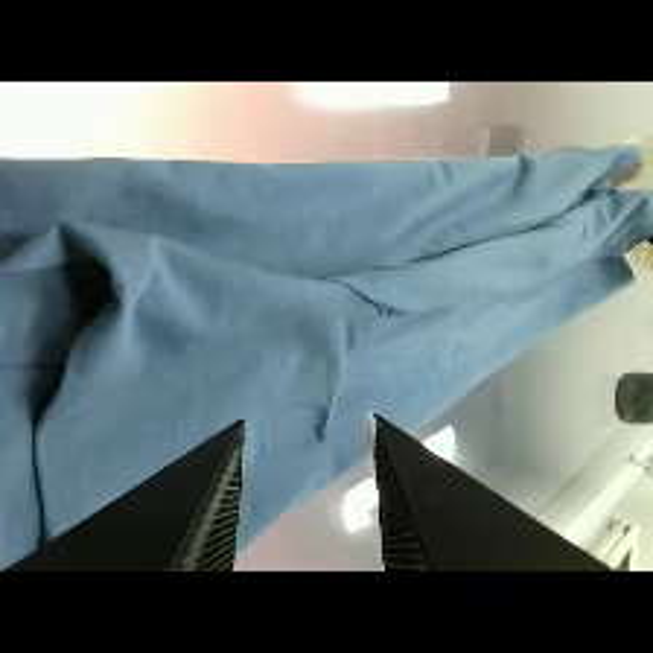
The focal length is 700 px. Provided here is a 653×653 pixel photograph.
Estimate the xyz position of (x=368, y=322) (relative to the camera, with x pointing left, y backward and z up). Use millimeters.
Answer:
(-37, -408, 9)

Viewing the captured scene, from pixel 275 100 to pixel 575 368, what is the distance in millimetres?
528

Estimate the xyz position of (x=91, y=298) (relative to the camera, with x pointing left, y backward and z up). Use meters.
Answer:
(0.091, -0.299, 0.017)

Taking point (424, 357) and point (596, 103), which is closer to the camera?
point (424, 357)

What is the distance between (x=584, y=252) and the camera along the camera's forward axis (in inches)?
23.54

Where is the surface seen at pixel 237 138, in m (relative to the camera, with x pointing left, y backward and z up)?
(0.034, -0.362, 0.103)

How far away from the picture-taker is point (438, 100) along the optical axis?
490 millimetres

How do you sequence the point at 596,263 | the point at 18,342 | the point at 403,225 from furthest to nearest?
the point at 596,263 → the point at 403,225 → the point at 18,342

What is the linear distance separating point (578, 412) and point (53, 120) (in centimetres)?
68.0

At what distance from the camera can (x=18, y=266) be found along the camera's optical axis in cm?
27.3

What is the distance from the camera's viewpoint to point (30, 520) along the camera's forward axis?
297 mm

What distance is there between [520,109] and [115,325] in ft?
1.403

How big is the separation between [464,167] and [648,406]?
0.623 meters

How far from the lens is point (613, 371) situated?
863 mm

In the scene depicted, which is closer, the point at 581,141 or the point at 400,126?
the point at 400,126

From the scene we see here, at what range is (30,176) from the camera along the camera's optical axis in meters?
0.273

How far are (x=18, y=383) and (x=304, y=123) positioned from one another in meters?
0.212

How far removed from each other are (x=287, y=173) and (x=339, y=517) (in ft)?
0.750

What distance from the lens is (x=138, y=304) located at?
300mm

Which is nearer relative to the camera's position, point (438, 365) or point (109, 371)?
point (109, 371)

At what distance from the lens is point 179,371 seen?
1.081ft

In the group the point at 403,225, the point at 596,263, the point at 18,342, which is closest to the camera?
the point at 18,342

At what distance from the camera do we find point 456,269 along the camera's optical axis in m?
0.458
